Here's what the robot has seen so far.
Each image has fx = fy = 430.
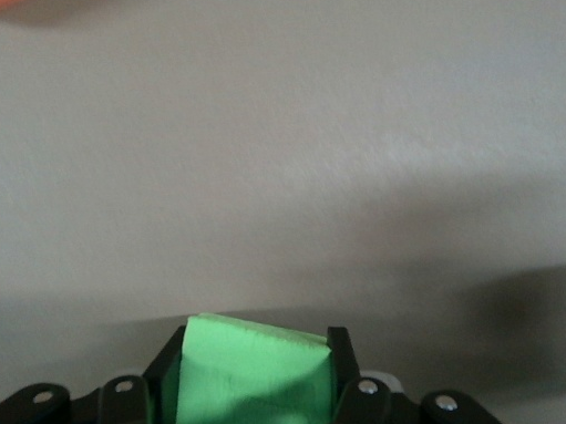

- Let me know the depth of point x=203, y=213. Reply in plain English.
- Estimated at 0.20 m.
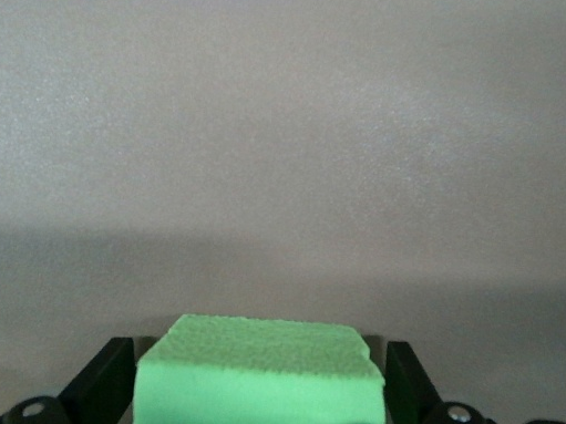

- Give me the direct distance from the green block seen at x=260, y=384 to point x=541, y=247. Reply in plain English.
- Close to 0.12 m.
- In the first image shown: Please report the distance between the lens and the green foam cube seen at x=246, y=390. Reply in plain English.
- That's 0.14 m.
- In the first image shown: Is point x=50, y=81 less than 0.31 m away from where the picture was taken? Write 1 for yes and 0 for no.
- 1
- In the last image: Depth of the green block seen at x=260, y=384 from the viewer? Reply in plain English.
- 0.11 m.
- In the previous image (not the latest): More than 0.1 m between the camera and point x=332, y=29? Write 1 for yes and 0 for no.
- 1
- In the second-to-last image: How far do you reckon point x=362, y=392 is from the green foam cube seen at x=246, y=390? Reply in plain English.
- My estimate is 0.04 m.
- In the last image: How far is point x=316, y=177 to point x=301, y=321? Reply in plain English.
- Somewhere around 0.05 m.
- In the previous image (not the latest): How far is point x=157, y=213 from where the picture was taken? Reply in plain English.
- About 0.20 m.
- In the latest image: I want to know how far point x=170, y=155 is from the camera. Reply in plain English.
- Estimated at 0.15 m.
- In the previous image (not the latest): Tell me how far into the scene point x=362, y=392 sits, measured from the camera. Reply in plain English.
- About 0.11 m.
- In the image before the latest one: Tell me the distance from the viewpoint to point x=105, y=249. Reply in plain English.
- Close to 0.19 m.
